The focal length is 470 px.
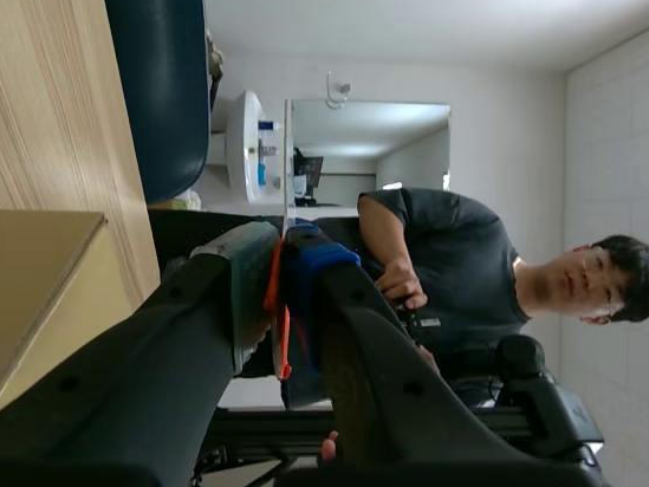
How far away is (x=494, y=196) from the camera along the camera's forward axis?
274.0 cm

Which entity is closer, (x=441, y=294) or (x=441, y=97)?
(x=441, y=294)

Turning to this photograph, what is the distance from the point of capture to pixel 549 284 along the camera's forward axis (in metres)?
1.049

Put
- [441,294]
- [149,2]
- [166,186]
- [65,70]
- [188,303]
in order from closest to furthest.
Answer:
[188,303], [65,70], [149,2], [166,186], [441,294]

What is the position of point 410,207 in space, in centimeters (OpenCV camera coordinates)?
(20.1, -8.5, 108.0)

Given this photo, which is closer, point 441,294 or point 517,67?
point 441,294

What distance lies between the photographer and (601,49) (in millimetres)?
2351

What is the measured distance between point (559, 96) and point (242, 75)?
1871mm

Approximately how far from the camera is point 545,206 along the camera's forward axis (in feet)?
9.019

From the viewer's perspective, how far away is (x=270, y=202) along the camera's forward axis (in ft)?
8.254

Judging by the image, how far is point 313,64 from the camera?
2.631 meters

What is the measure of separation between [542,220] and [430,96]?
996 mm

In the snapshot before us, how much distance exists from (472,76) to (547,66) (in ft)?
1.421

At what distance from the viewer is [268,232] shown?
0.119 meters

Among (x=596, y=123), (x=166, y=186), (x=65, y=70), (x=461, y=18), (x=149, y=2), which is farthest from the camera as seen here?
(x=596, y=123)

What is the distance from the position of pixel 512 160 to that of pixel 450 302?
1.923 meters

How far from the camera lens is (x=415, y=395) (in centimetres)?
6.6

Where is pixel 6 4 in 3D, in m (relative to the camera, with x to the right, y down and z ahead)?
(-0.194, -0.146, 0.274)

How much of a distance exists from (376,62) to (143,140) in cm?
236.4

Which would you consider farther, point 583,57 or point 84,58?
point 583,57

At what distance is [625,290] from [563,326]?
202.9cm

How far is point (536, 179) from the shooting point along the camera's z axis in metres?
2.736

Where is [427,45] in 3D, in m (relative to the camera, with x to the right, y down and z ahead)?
(0.540, -1.039, 2.385)
